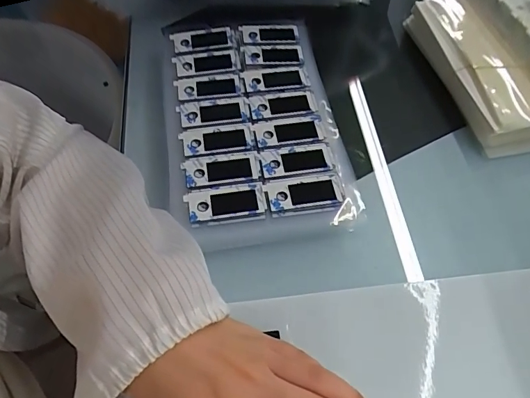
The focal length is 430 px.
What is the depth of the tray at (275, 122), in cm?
40.5
